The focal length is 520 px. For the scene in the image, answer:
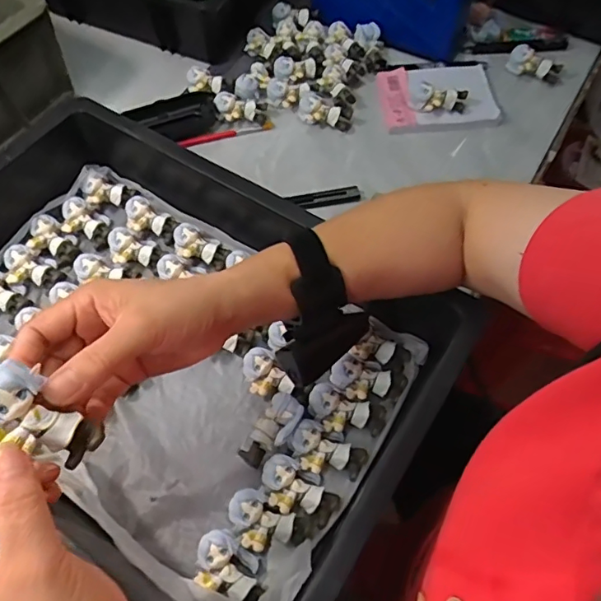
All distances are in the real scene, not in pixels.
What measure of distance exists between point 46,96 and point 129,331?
1.429 feet

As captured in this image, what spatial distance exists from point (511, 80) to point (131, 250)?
0.42 metres

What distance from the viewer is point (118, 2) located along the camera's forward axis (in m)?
0.57

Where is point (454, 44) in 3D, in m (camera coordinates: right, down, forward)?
(0.159, -0.266, 0.535)

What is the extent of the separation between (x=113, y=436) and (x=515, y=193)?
352mm

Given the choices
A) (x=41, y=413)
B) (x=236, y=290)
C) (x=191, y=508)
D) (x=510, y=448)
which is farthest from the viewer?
(x=191, y=508)

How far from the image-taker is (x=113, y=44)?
0.62 meters

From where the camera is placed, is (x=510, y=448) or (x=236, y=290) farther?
(x=236, y=290)

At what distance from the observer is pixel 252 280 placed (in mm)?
315

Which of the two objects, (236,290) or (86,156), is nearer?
(236,290)

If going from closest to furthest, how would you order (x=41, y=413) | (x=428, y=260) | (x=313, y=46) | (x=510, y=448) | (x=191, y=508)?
(x=41, y=413) → (x=510, y=448) → (x=428, y=260) → (x=191, y=508) → (x=313, y=46)

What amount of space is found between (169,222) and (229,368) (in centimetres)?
15.8

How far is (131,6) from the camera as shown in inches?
22.51

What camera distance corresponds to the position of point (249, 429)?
422 millimetres

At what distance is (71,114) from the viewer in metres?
0.48

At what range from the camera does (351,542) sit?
0.30m

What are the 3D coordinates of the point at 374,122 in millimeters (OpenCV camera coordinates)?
(78, -188, 546)

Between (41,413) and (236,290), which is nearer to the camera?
(41,413)

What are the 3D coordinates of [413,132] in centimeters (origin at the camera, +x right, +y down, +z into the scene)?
(11.8, -17.5, 53.8)

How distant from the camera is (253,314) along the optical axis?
317 millimetres

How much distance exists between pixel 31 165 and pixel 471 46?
1.506 feet

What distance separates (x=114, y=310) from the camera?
0.29 metres

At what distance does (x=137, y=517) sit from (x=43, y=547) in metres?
0.19
